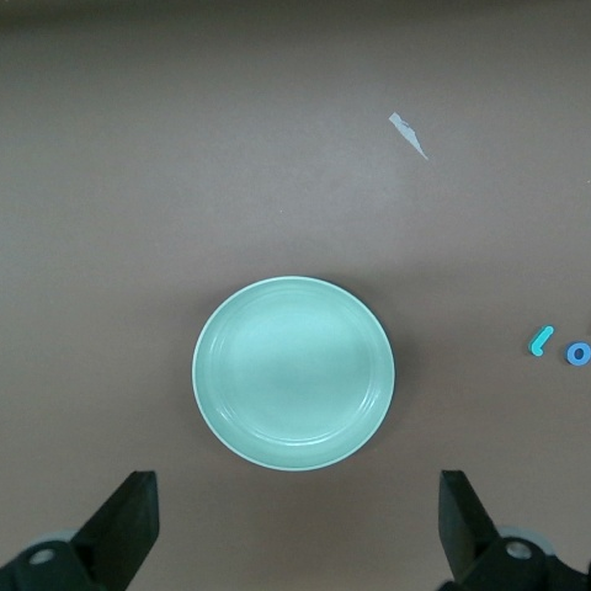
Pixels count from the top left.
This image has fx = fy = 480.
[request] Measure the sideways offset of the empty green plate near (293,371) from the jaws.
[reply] Left 27 mm.
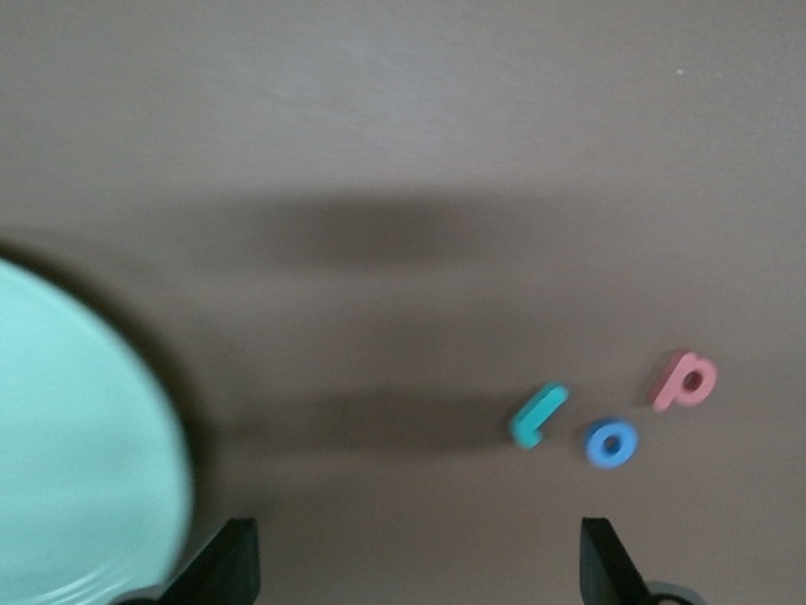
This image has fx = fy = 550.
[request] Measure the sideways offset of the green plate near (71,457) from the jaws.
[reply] Left 156 mm.
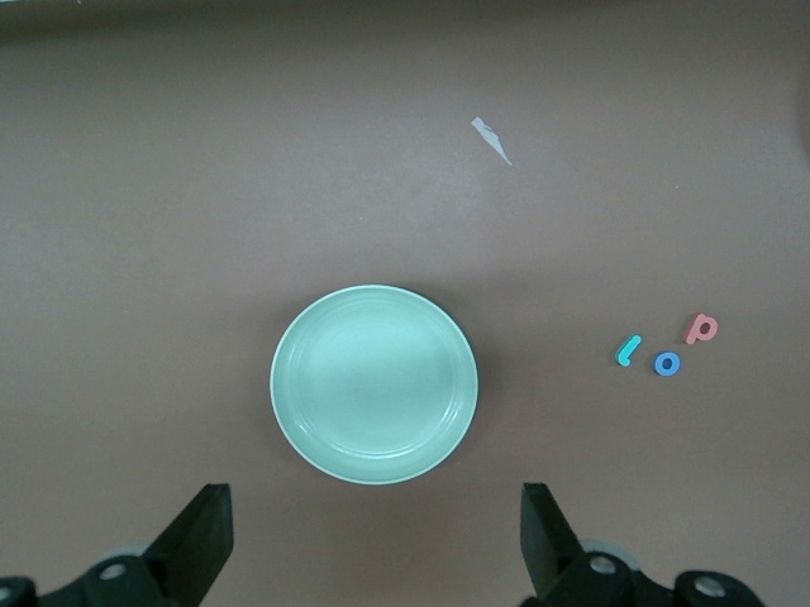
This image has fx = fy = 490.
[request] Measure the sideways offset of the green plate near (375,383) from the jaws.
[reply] Left 24 mm.
